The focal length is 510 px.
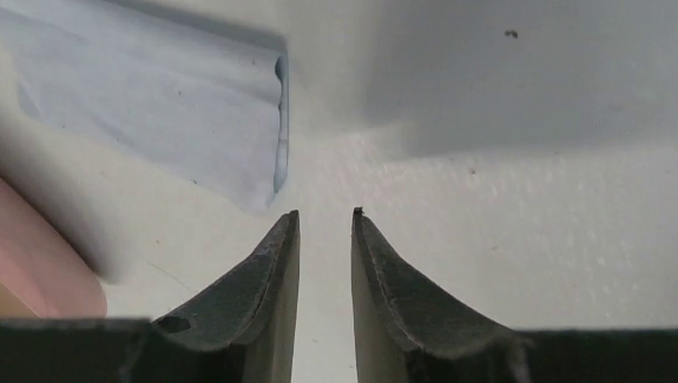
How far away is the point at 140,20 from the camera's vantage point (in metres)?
0.17

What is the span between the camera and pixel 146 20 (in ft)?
0.56

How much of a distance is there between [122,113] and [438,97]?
0.13m

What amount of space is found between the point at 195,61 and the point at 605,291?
0.15m

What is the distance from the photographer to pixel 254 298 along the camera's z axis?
8.6 centimetres

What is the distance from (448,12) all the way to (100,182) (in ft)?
0.61

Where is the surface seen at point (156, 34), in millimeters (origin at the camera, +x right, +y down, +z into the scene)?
(-63, -54, 171)

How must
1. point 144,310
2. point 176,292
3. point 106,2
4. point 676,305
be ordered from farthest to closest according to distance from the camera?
point 144,310 → point 176,292 → point 106,2 → point 676,305

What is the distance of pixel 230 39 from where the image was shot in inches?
6.34

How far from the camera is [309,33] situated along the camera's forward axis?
0.15m

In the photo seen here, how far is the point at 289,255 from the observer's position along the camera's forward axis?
112 mm

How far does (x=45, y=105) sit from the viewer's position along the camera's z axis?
225 mm

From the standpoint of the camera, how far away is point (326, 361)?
248mm

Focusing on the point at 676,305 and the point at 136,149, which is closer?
the point at 676,305

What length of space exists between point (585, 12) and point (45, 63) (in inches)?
7.95

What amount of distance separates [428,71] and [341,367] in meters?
0.16

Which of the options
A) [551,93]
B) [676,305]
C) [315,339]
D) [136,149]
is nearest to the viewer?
[551,93]

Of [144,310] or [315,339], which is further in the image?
[144,310]

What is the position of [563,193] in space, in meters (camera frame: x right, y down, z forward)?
(0.063, 0.001, 0.145)

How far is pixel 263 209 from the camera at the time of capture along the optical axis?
7.97 inches

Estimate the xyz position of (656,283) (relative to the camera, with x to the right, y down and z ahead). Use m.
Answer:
(0.092, 0.026, 0.149)

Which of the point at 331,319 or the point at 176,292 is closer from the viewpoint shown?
the point at 331,319
